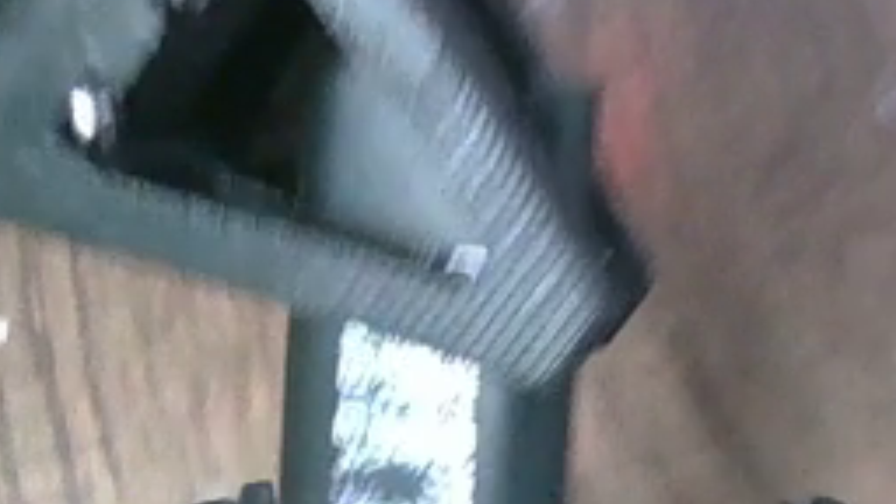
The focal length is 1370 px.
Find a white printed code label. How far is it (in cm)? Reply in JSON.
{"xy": [404, 425], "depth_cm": 17.1}
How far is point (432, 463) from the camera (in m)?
0.170
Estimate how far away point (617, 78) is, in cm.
27.7
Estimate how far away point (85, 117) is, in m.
0.163
